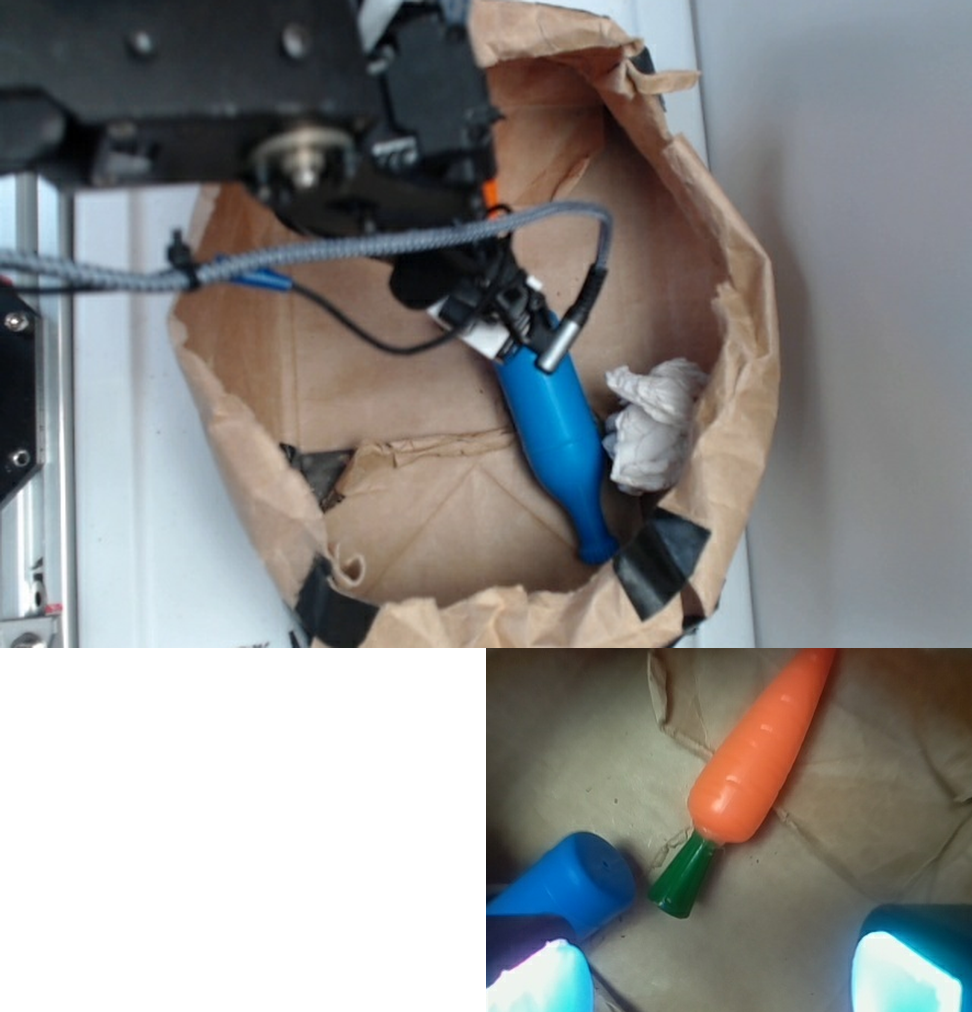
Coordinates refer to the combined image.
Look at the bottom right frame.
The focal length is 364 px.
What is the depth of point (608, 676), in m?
0.163
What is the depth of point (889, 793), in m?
0.147
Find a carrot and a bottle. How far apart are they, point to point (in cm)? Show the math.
Carrot: pixel (765, 751), depth ≈ 13.0 cm
Bottle: pixel (572, 883), depth ≈ 11.6 cm
Difference in the image plane ≈ 7.9 cm
Depth difference = 13.0 - 11.6 = 1.4 cm
Distance = sqrt(difference in the image plane^2 + depth difference^2) = sqrt(7.9^2 + 1.4^2) = 8.0 cm
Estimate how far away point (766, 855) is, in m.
0.152
